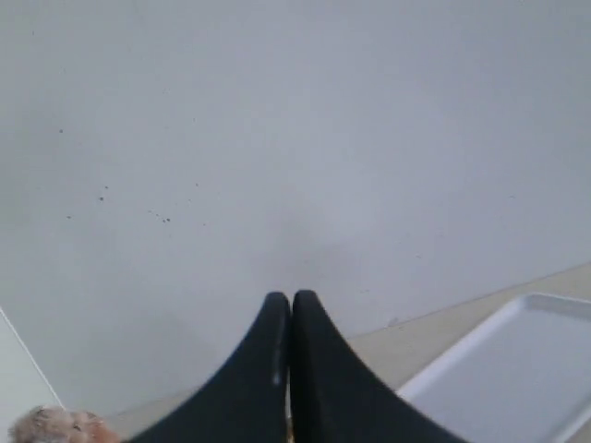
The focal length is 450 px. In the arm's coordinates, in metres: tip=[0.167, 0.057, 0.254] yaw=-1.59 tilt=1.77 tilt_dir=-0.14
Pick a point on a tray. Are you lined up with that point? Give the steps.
Tray: at (512, 383)
Going straight down, the gripper lands: below the image
Error right in the image ≈ 0.104 m
Error up in the image ≈ 0.327 m
Image right, in the arm's axes = (cos(yaw), sin(yaw)) = (cos(-1.59), sin(-1.59)) = (-0.019, -1.000)
Image up, in the arm's axes = (-sin(yaw), cos(yaw)) = (1.000, -0.019)
Move = error right × image right + error up × image up = 0.104 × (-0.019, -1.000) + 0.327 × (1.000, -0.019) = (0.325, -0.110) m
Goal = tip + move = (0.167, 0.057) + (0.325, -0.110) = (0.492, -0.053) m
Length of the move = √(0.325² + (-0.110)²) = 0.343 m
Lined up (within 0.02 m)? 0.343 ≥ 0.02, so no
